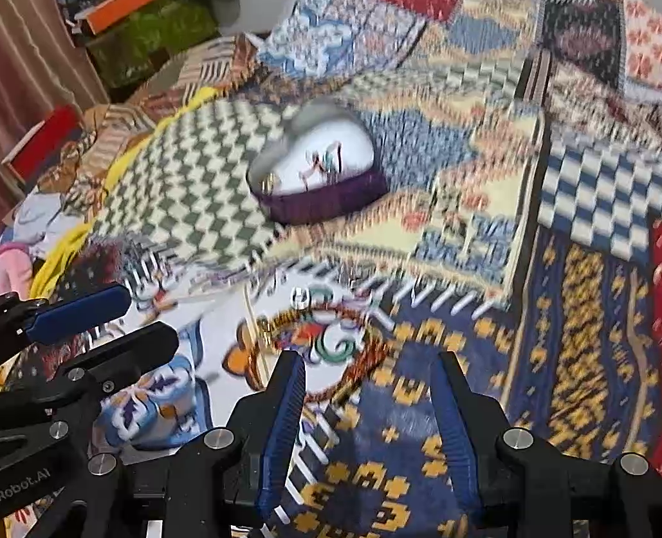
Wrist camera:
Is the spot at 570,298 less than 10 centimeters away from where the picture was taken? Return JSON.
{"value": false}
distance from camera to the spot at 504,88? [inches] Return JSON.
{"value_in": 12.8}
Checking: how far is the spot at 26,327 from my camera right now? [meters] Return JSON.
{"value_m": 0.140}
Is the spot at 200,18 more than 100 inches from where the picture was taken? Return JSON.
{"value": false}
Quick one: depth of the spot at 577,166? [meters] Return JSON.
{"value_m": 0.224}
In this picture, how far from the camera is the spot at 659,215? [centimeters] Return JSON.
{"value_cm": 20.5}
